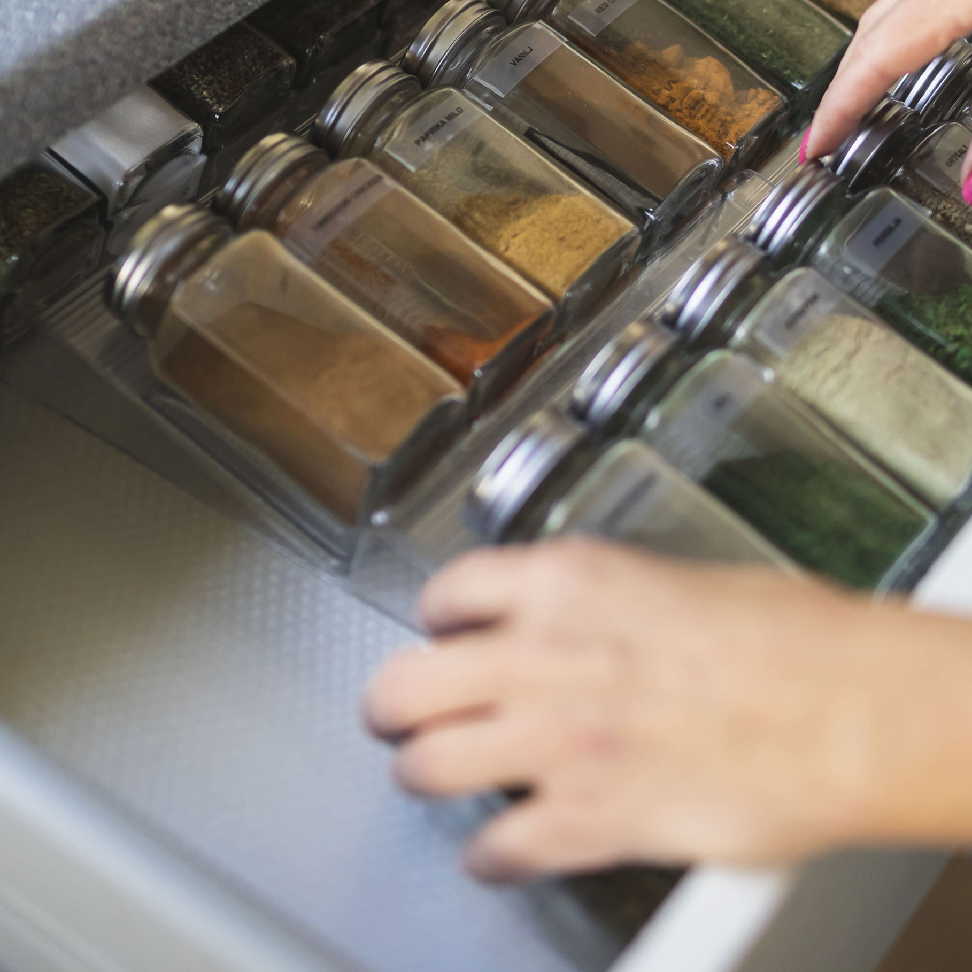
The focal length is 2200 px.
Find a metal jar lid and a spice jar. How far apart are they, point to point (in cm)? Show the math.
Metal jar lid: pixel (519, 471), depth ≈ 56.3 cm
Spice jar: pixel (285, 359), depth ≈ 58.2 cm
Difference across the image ≈ 6.9 cm
Depth difference = 58.2 - 56.3 = 1.9 cm
Total distance = √(difference across the image² + depth difference²) = √(6.9² + 1.9²) = 7.2 cm
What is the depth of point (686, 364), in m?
0.600
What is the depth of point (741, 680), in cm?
43.4
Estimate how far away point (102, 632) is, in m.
0.571
